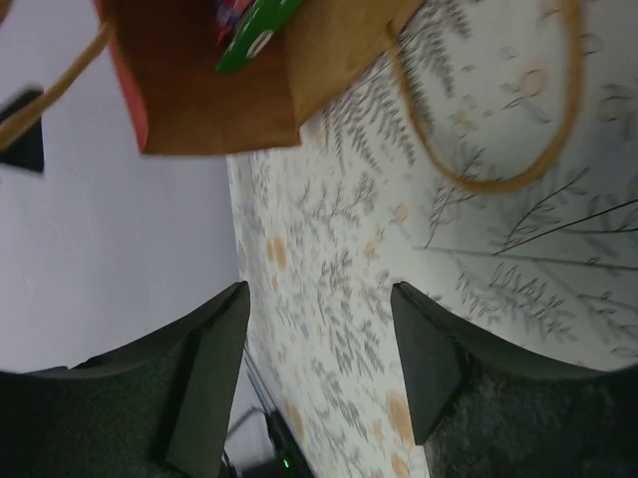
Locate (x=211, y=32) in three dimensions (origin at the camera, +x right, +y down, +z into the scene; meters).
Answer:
(-0.073, -0.139, 0.255)

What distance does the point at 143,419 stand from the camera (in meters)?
0.06

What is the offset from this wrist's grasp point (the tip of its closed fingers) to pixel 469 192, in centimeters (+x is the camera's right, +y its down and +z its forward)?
(5.8, -3.9, 0.4)

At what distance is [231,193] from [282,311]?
24.6cm

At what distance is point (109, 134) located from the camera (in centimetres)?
58.2

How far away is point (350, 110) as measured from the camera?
230 millimetres

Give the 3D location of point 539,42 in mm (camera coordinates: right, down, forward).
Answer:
(66, -61, 117)

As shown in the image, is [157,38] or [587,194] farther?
[157,38]

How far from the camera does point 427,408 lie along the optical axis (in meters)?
0.10

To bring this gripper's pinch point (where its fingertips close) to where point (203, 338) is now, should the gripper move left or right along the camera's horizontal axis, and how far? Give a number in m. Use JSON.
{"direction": "left", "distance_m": 0.028}

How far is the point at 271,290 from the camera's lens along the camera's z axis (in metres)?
0.47

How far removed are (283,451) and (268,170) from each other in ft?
1.12

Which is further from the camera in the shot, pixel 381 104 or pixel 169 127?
pixel 169 127

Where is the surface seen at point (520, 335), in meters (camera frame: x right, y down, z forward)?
(0.072, 0.033, 0.141)

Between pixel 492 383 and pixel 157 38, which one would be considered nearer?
pixel 492 383

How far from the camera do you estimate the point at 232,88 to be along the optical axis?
0.881 ft

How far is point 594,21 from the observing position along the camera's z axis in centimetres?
10.3

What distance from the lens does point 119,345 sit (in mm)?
652

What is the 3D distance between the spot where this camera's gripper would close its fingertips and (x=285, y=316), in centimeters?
29.0

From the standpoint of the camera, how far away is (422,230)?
0.18 metres

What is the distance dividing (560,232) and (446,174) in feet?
0.18

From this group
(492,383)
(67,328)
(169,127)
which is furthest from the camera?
(67,328)

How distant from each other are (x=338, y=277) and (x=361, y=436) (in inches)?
4.75

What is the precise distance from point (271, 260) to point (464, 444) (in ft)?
1.26

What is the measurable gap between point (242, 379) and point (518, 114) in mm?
737

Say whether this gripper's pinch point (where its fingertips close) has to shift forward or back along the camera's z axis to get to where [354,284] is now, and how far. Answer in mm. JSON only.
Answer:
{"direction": "forward", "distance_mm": 111}

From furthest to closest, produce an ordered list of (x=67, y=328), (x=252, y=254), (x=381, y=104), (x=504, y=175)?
(x=67, y=328) → (x=252, y=254) → (x=381, y=104) → (x=504, y=175)
